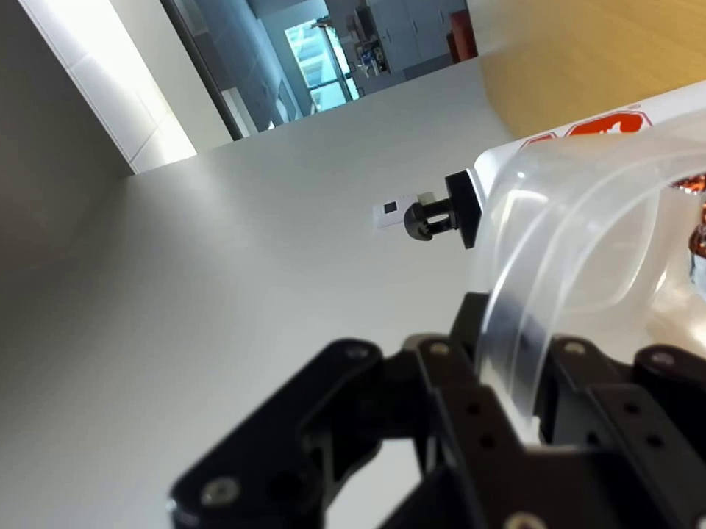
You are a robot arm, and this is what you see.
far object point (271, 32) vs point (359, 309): Point (271, 32)
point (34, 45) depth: 151.3 cm
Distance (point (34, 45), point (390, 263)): 128.2 cm
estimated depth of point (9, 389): 89.2 cm
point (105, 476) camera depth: 66.1 cm
